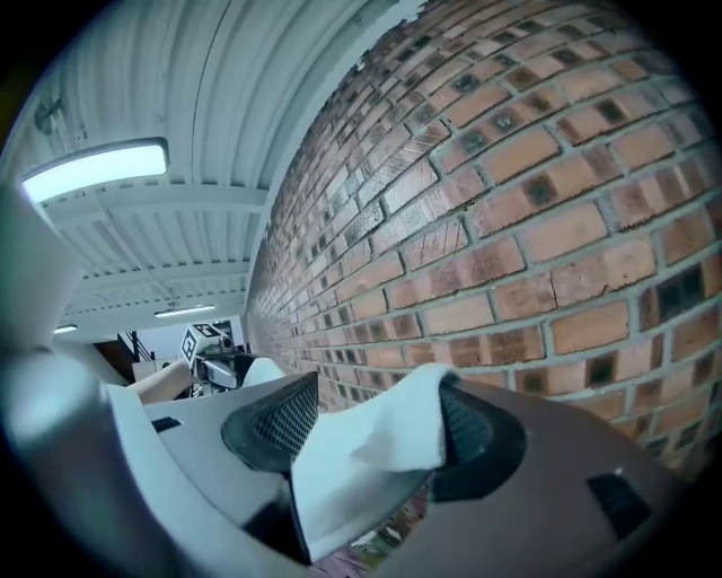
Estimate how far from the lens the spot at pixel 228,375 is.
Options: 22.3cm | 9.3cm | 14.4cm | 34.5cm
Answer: 22.3cm
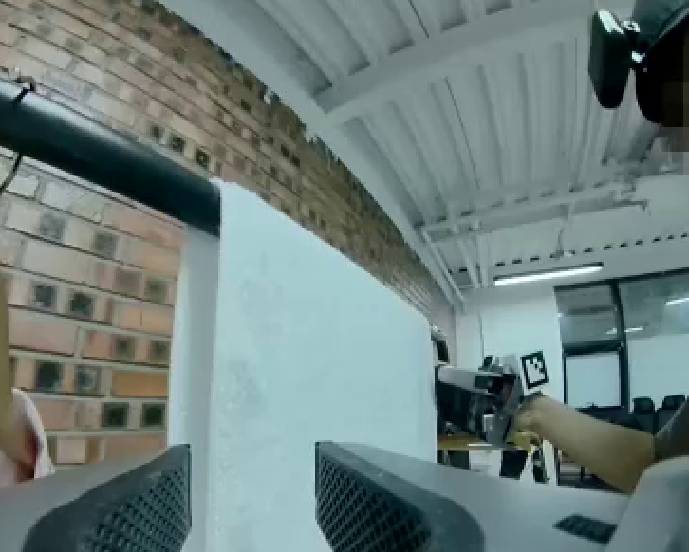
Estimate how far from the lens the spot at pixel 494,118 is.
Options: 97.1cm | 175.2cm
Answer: 175.2cm
